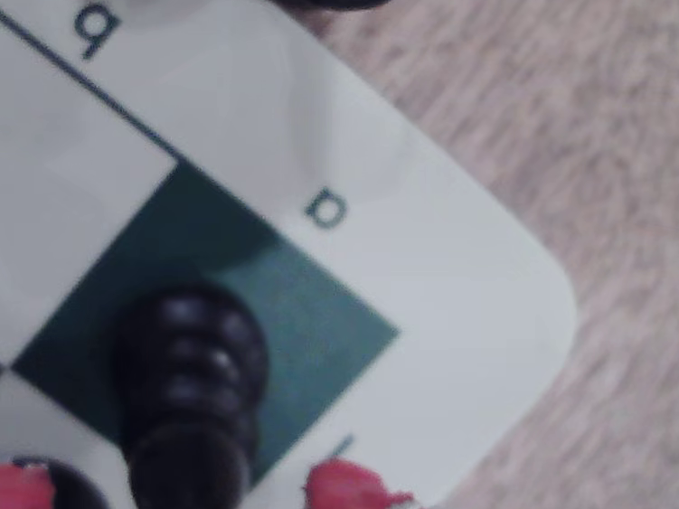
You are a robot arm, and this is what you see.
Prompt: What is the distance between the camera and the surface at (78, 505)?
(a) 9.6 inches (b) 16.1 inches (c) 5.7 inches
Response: (c)

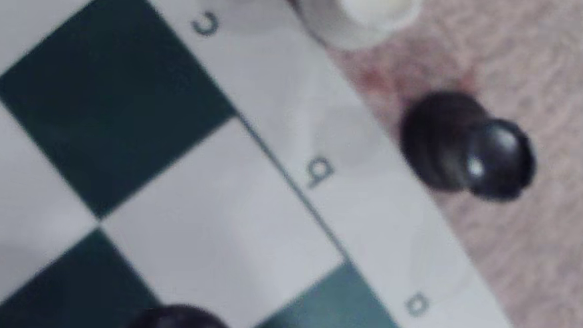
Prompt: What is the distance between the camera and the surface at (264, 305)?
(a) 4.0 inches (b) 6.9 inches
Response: (b)

